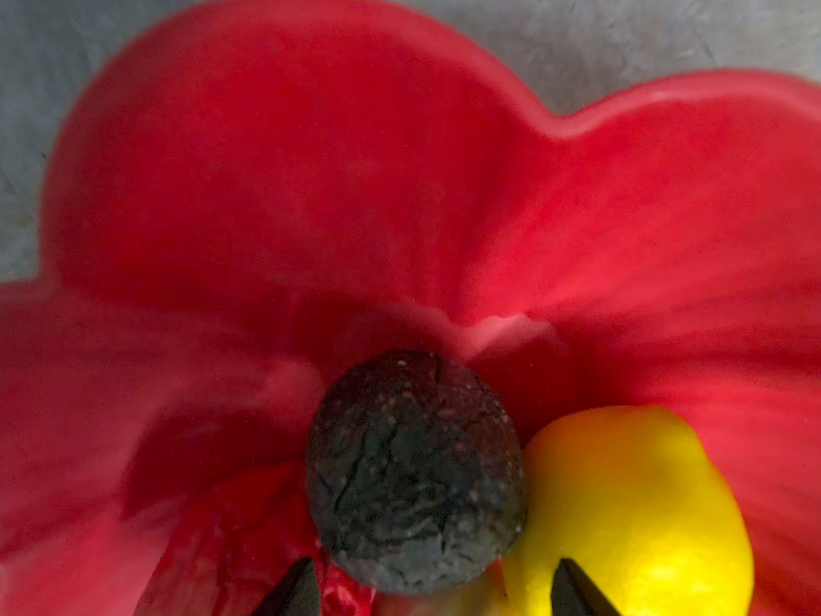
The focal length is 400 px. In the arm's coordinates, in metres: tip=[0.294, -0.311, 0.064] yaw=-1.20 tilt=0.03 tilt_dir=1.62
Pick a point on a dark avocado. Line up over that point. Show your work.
Dark avocado: at (413, 475)
Where the gripper would land: (430, 579)
Offset right in the image ~ -0.003 m
Offset up in the image ~ 0.027 m
Image right, in the arm's axes = (cos(yaw), sin(yaw)) = (cos(-1.20), sin(-1.20)) = (0.362, -0.932)
Image up, in the arm's axes = (-sin(yaw), cos(yaw)) = (0.932, 0.362)
Move = offset right * image right + offset up * image up = -0.003 * (0.362, -0.932) + 0.027 * (0.932, 0.362) = (0.024, 0.013) m
New position = tip + move = (0.294, -0.311) + (0.024, 0.013) = (0.318, -0.298) m
Distance to move = sqrt(0.024**2 + 0.013**2) = 0.027 m
Already lined up (within 0.02 m)? 0.027 >= 0.02, so no
